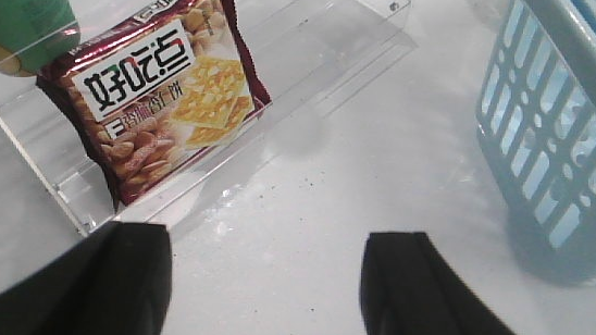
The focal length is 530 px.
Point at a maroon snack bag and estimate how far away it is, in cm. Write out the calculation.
Position in the image: (162, 88)
Endpoints: (80, 138), (241, 38)
Size in pixels = √((241 − 80)² + (138 − 38)²) = 190 px
Real size ≈ 13.6 cm
Distance from the camera = focal length × real size / size in pixels = 530 × 13.6 / 190 = 37.9 cm
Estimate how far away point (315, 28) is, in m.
0.523
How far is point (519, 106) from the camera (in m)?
0.359
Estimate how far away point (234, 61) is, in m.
0.396
